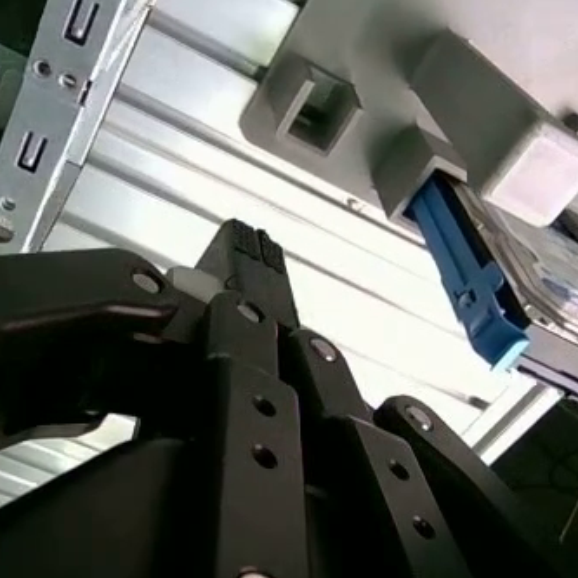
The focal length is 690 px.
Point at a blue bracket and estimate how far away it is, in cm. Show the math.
Pixel: (471, 282)
Endpoints: (443, 286), (493, 262)
Apparent size = √((493 − 443)² + (286 − 262)²) = 55 px
Physical size ≈ 2.2 cm
Distance = focal length × physical size ÷ apparent size = 690 × 2.2 ÷ 55 = 27.6 cm
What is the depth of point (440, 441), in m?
0.12
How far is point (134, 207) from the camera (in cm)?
38.4
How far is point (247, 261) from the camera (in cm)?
14.7
